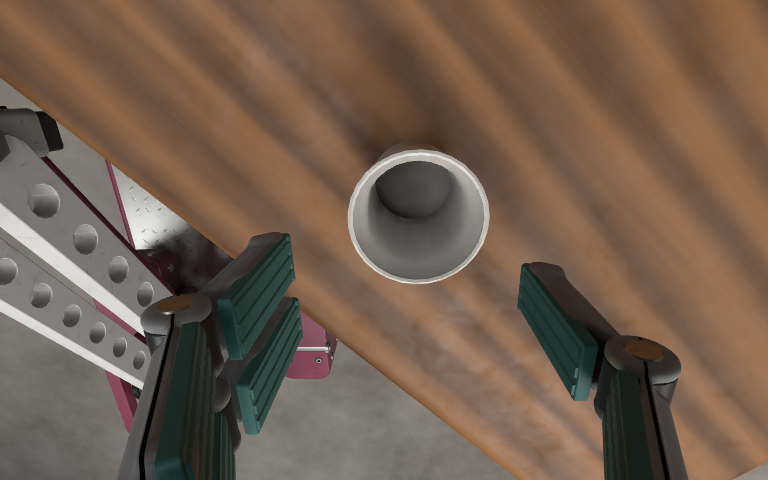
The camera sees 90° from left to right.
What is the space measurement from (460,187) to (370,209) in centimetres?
5.9

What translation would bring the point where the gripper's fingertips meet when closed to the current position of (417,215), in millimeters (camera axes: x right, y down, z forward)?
(18, -41, 168)

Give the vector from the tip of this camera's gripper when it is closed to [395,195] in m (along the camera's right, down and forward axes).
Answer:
(0.001, -0.056, 0.163)

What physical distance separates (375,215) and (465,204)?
62 millimetres

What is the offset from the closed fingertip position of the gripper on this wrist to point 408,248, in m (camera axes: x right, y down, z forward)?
(0.008, -0.016, 0.116)

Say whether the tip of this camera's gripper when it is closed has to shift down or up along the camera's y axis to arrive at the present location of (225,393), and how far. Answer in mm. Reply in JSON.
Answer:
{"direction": "down", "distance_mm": 18}

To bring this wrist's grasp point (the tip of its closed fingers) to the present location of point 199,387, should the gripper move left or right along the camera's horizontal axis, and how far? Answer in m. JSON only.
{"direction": "left", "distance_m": 0.041}

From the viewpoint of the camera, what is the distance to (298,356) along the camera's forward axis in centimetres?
91.4

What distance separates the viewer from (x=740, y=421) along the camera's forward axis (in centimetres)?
36.5

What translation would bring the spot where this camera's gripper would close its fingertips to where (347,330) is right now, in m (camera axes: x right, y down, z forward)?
(-0.040, 0.059, 0.213)

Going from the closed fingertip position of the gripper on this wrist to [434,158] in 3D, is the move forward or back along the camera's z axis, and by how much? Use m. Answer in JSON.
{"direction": "forward", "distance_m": 0.070}

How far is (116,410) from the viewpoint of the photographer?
1532 millimetres

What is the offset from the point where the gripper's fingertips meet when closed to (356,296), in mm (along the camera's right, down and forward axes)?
(-31, 27, 200)

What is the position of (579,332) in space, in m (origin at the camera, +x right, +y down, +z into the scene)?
(0.050, 0.024, 0.098)

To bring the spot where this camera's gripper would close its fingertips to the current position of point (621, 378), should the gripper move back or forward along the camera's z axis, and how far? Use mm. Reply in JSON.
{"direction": "back", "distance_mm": 49}

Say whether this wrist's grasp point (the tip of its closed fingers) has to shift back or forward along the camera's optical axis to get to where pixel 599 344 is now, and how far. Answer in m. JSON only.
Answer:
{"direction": "back", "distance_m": 0.032}

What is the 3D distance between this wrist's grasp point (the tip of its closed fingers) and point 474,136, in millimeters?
186

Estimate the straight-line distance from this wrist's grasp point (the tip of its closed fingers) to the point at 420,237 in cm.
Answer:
13.6

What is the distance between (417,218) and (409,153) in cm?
11.1

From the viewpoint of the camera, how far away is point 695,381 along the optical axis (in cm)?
35.0
